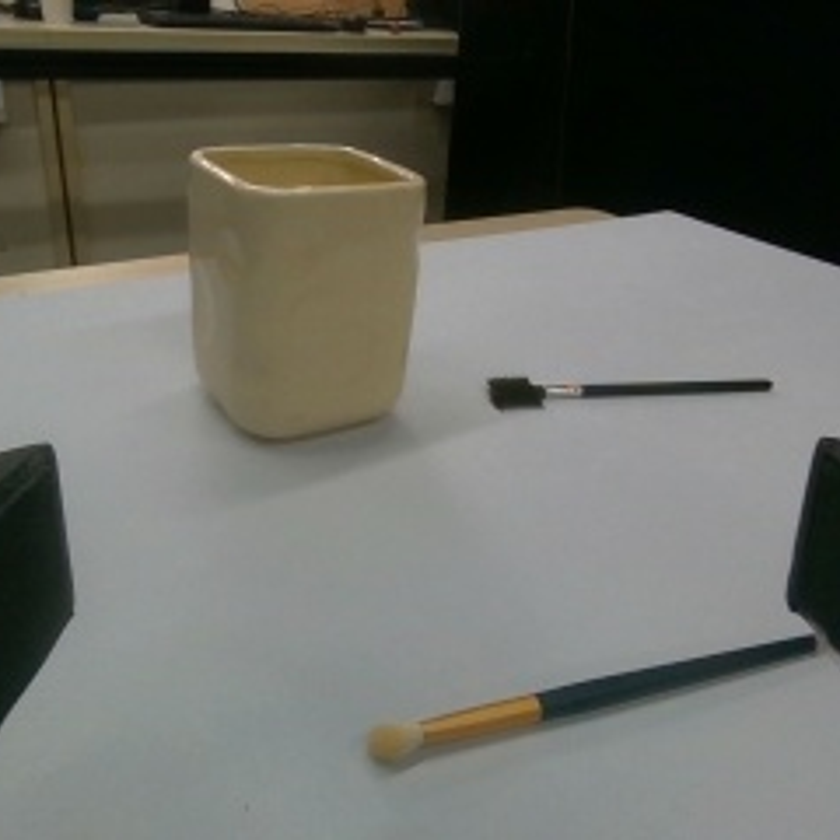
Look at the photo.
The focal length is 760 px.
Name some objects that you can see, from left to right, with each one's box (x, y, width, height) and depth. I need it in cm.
- cream ceramic cup: [189, 144, 235, 294]; 28.5 cm
- makeup brush: [368, 637, 448, 126]; 20.0 cm
- makeup brush: [486, 378, 288, 32]; 38.0 cm

